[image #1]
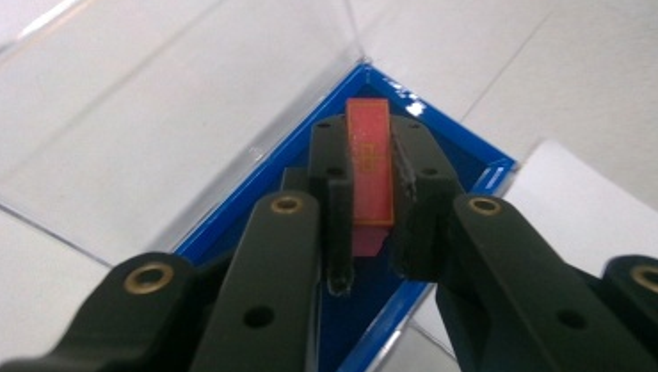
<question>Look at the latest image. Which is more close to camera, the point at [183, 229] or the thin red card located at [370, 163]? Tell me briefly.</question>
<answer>The thin red card located at [370, 163] is the nearer one.</answer>
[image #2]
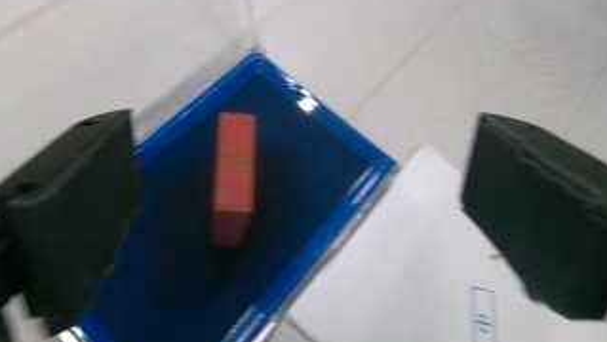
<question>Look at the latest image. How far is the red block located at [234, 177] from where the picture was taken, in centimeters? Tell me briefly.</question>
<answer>The red block located at [234, 177] sits about 11.8 cm away.</answer>
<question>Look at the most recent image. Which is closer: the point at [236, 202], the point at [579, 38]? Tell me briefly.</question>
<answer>The point at [236, 202].</answer>
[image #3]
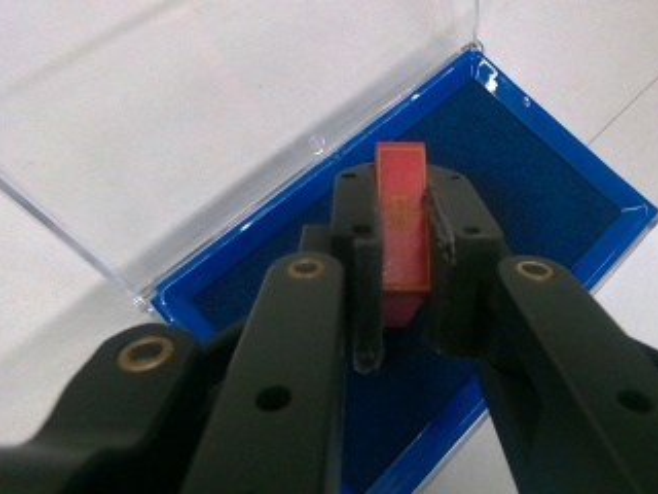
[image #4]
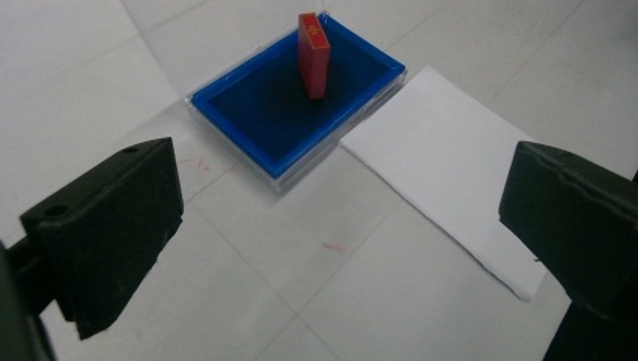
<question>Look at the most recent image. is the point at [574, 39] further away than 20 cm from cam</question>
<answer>Yep</answer>
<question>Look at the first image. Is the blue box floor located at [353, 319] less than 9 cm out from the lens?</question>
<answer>Nope</answer>
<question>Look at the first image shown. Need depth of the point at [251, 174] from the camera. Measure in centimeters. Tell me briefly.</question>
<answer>Close to 15.8 cm.</answer>
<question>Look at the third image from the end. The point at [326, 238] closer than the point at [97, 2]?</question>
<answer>Yep</answer>
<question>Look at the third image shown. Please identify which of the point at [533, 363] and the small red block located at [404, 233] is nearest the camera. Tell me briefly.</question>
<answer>Looks like the point at [533, 363].</answer>
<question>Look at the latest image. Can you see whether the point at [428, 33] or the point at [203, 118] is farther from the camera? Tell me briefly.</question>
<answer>The point at [428, 33].</answer>
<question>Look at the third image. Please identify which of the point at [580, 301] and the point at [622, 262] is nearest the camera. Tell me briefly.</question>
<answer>That's the point at [580, 301].</answer>
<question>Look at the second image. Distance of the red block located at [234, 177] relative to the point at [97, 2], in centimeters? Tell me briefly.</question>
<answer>Roughly 14.7 cm in a straight line.</answer>
